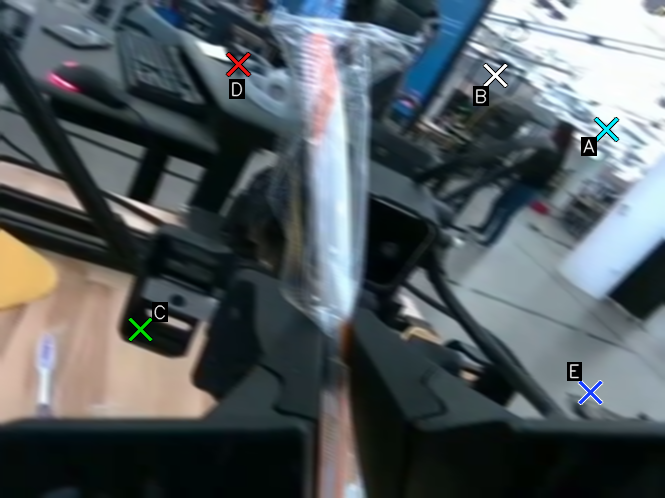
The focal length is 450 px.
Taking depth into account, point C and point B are 18.0ft apart.
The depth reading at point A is 16.9ft.
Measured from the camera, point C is 0.7ft away.
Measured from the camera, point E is 11.2ft away.
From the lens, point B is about 16.5ft away.
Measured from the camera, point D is 3.7ft away.
